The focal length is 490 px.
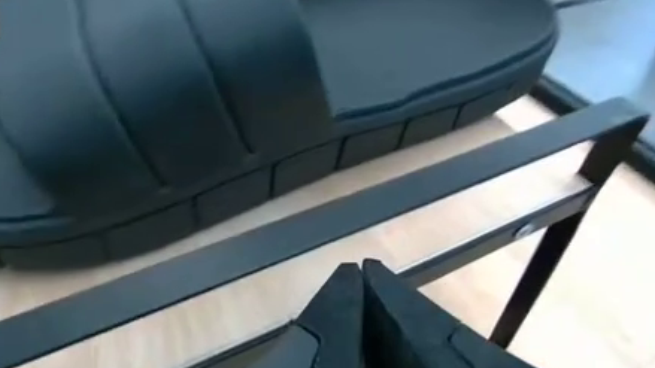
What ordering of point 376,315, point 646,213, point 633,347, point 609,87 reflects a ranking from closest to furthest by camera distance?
point 376,315
point 633,347
point 646,213
point 609,87

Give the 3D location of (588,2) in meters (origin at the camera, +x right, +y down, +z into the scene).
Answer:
(1.528, -1.066, 2.881)

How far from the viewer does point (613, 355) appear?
0.951ft

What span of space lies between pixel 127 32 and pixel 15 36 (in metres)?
0.030

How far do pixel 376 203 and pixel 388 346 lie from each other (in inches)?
1.37

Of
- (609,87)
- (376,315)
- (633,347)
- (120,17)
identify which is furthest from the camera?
(609,87)

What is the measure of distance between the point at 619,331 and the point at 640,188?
0.155 meters

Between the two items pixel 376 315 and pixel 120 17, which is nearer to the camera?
pixel 376 315

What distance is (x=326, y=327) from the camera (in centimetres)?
7.1

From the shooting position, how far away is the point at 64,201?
0.343 feet

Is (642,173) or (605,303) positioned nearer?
(605,303)

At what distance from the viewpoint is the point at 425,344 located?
6.6cm

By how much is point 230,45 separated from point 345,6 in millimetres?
87

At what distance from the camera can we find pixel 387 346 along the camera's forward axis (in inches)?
3.11

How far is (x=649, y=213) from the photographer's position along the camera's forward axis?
0.382 m

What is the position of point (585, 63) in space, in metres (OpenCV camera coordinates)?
(1.246, -0.583, 2.373)

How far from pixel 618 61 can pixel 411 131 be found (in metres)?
2.707

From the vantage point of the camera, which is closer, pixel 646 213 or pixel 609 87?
pixel 646 213

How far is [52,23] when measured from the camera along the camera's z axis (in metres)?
0.108

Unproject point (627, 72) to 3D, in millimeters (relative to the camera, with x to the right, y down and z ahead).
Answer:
(1421, -530, 2330)

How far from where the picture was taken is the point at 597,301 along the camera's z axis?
317 mm

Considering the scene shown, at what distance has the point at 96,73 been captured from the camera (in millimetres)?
99

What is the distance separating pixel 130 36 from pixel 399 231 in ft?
0.269
